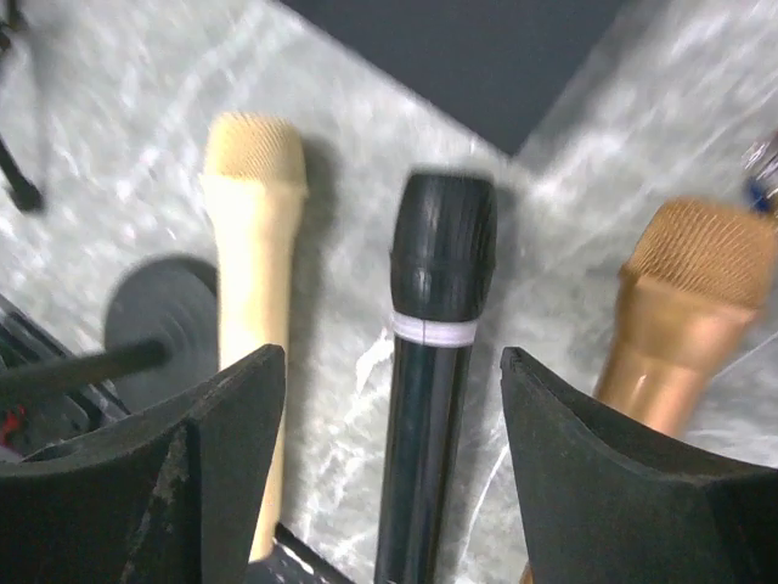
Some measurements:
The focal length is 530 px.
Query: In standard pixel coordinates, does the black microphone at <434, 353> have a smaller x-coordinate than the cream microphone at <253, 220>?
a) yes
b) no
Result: b)
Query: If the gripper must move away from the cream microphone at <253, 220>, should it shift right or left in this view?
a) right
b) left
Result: a)
